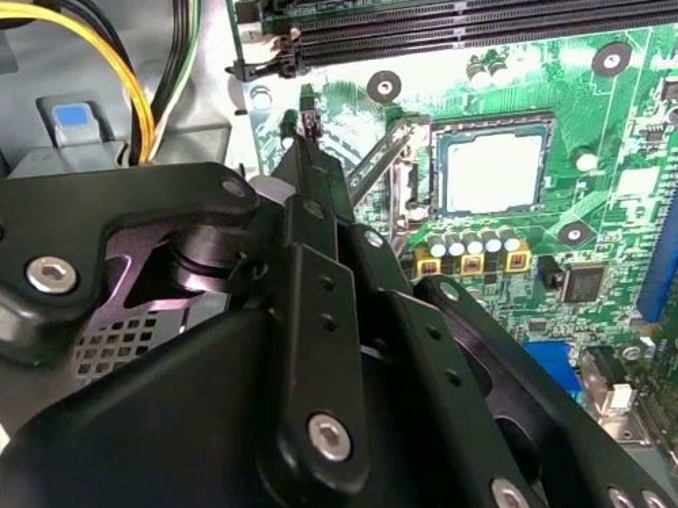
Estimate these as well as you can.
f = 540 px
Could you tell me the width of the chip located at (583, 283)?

~0.6 inches.

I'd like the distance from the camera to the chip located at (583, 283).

~9.2 inches.

